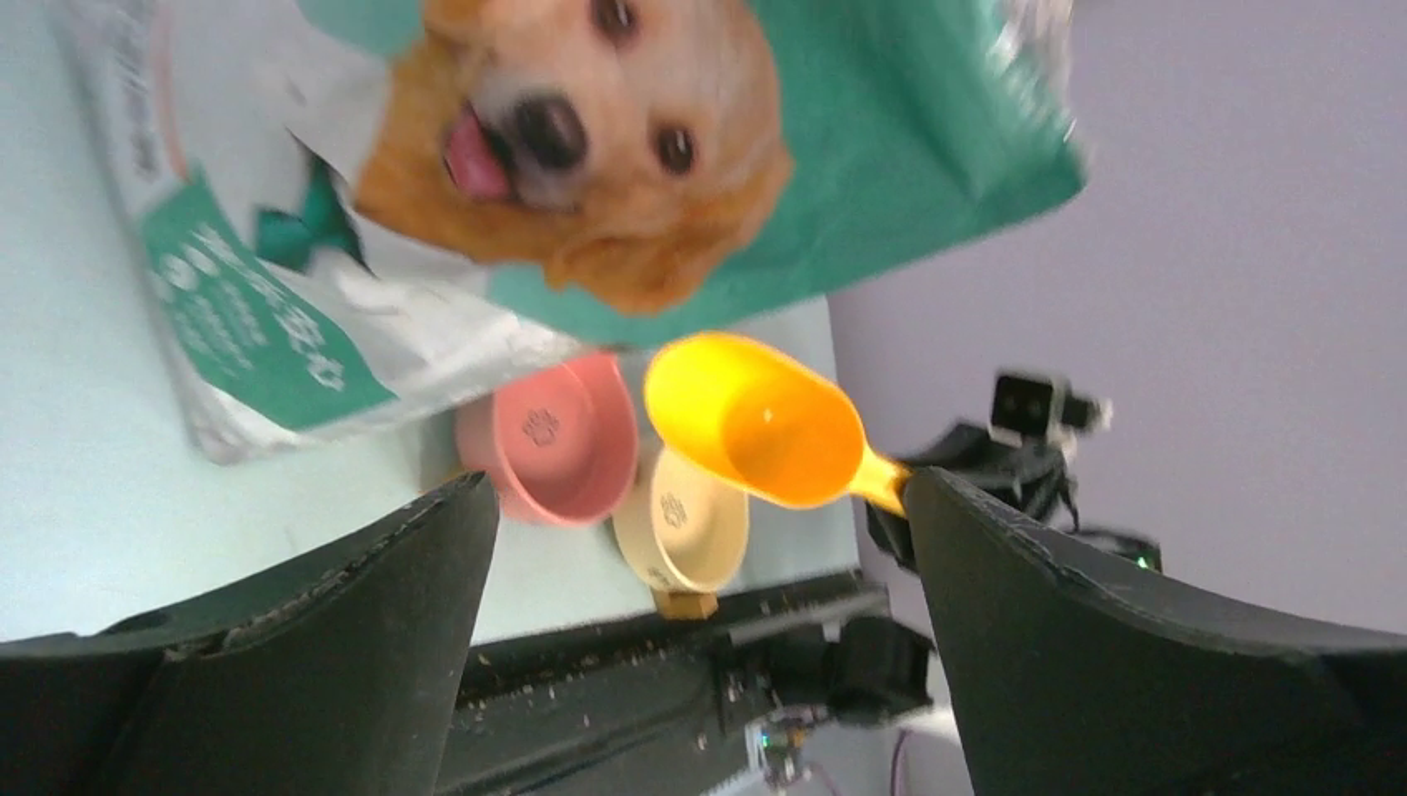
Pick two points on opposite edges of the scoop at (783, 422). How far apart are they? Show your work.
True size ≈ 6.1 cm
Edge pixels: (752, 493), (807, 369)
Apparent size = √((807 - 752)² + (493 - 369)²) = 136 px
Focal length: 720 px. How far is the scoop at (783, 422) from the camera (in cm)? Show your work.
Distance from the camera = focal length × true size / apparent size = 720 × 6.1 / 136 = 32.3 cm
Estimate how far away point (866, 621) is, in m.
0.61
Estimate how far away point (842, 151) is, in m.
0.18
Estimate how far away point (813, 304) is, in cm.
92.5
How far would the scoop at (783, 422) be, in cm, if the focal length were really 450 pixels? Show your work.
Distance from the camera = focal length × true size / apparent size = 450 × 6.1 / 136 = 20.2 cm
